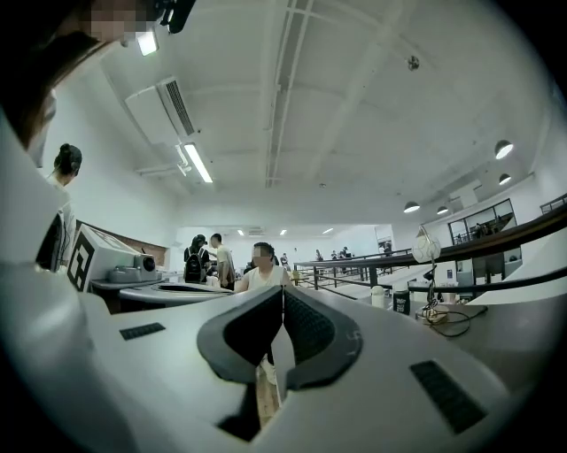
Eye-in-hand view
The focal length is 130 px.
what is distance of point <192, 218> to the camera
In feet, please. Point <192, 218> sits about 11.7 ft away.
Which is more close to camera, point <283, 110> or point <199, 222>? Looks like point <283, 110>.
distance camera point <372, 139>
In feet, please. Looks like 8.0 ft.
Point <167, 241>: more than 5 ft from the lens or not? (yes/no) Yes
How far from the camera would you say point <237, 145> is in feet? I'd say 8.3 ft.
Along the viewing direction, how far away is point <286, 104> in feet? Close to 5.7 ft.
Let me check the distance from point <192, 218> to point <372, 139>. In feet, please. Just about 17.1 ft.
